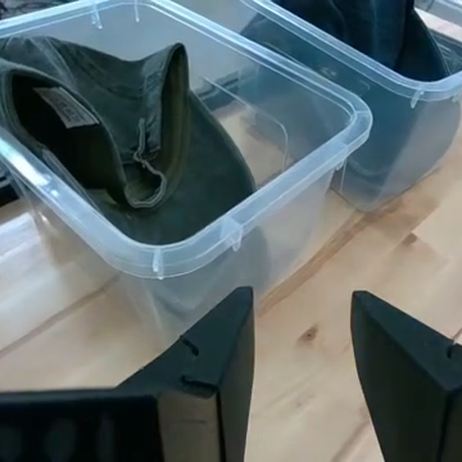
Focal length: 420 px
From the end effector fingertips to the green-hat bin near (241, 225) it is 3.8 inches.
